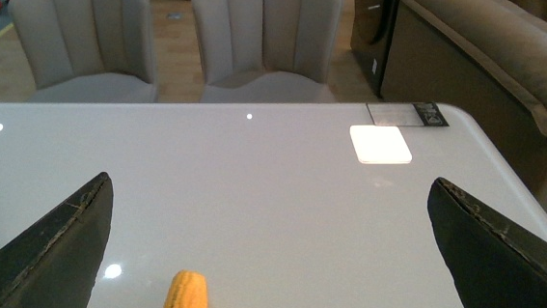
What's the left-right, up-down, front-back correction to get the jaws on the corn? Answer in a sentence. Along the gripper's own axes, the corn is offset from the fingertips by 6.0 centimeters to the left, 28.1 centimeters down and 14.7 centimeters forward.
